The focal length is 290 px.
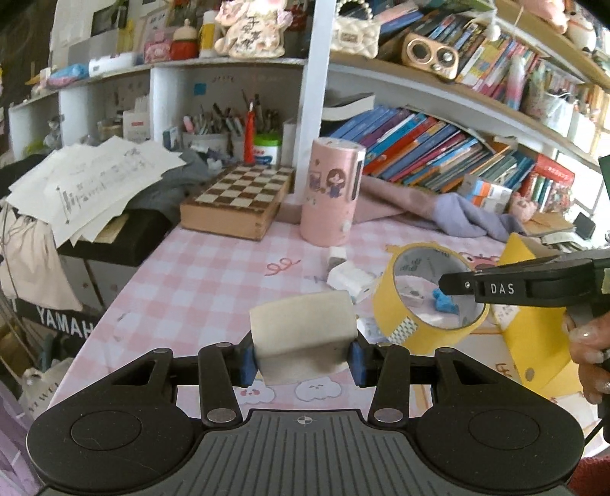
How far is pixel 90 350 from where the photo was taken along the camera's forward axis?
23.8cm

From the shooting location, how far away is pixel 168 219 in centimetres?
46.7

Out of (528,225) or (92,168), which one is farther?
(528,225)

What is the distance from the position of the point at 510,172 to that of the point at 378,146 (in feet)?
1.338

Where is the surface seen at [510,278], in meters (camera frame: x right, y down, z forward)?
(0.110, 0.008, 0.125)

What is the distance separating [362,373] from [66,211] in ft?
1.935

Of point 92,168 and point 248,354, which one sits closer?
point 248,354

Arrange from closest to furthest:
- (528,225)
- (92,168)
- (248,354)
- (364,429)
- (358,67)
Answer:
1. (364,429)
2. (248,354)
3. (92,168)
4. (358,67)
5. (528,225)

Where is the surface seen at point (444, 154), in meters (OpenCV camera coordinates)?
(0.355, -0.280, 0.632)

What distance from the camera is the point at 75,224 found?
0.380 metres

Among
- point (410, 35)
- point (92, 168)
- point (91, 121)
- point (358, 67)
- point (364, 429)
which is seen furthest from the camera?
point (91, 121)

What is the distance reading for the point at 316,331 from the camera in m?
0.114

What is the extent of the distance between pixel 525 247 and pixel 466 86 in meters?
0.475

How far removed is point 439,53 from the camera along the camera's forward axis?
1.459ft

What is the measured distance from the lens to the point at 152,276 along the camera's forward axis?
13.89 inches

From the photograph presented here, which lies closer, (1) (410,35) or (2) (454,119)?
(1) (410,35)

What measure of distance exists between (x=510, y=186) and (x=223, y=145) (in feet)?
2.753

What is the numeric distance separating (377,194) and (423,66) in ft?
1.027

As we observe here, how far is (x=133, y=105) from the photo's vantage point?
2.502ft

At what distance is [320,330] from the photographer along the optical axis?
0.114 meters

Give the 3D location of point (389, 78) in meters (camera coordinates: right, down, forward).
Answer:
(0.206, -0.460, 0.581)

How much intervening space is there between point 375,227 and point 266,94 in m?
0.552

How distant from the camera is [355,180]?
40.4cm
